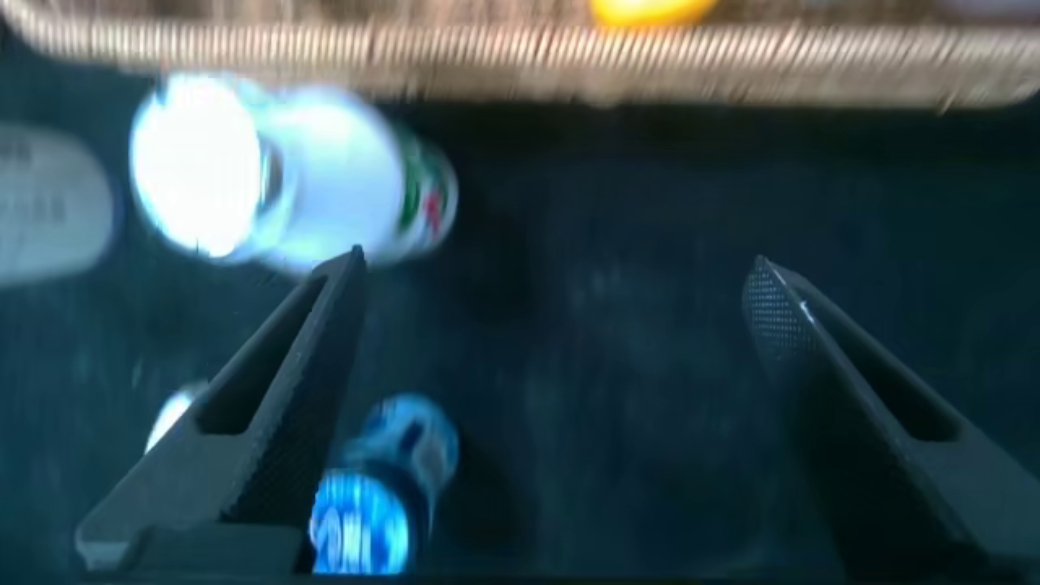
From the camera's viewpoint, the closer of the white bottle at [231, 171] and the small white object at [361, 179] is the white bottle.
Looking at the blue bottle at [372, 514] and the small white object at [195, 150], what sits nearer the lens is the small white object.
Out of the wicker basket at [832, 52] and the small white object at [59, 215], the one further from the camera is the small white object.
